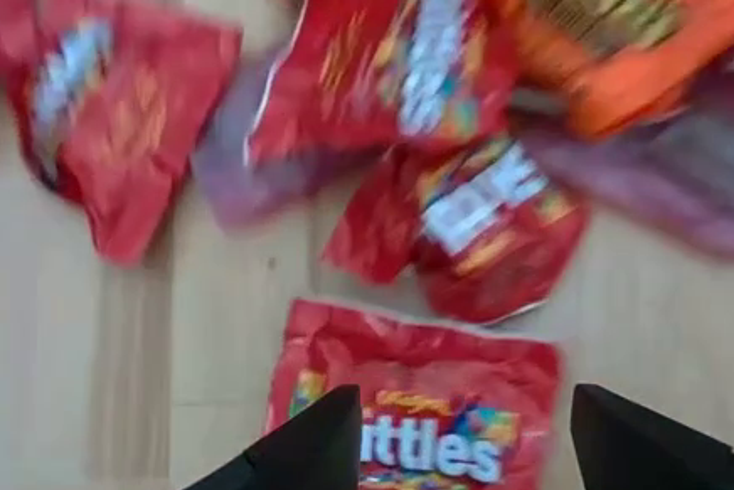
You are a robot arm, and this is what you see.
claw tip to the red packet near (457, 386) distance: 4.4 cm.
